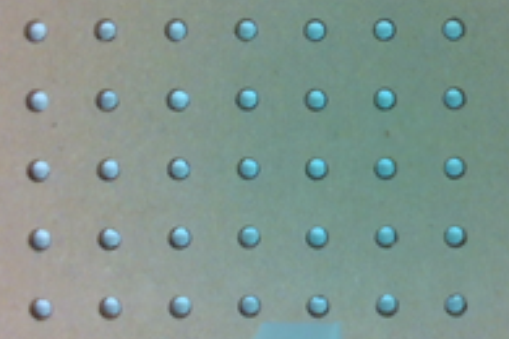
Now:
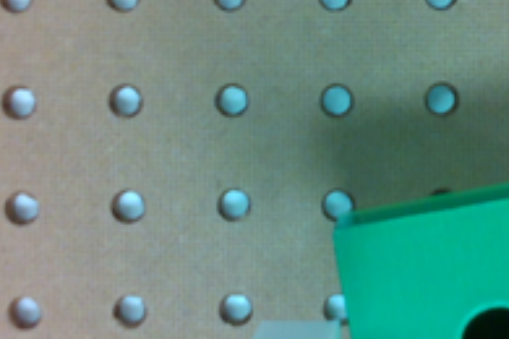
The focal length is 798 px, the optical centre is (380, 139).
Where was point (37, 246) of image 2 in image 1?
out of view
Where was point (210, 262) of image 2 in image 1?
out of view
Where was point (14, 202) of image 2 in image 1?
out of view
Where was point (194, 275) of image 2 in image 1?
out of view
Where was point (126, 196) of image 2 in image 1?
out of view
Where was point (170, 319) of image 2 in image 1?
out of view
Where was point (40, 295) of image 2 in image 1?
out of view
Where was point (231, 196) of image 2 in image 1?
out of view
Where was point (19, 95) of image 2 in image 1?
out of view
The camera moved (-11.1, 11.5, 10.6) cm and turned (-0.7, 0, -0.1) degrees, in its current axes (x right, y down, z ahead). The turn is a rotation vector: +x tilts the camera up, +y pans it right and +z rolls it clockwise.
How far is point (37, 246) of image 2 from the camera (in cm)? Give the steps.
In image 1: out of view, so can't triangulate
Depth by eye ≈ 18.9 cm
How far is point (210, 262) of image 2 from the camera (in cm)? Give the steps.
In image 1: out of view, so can't triangulate
Depth by eye ≈ 18.9 cm
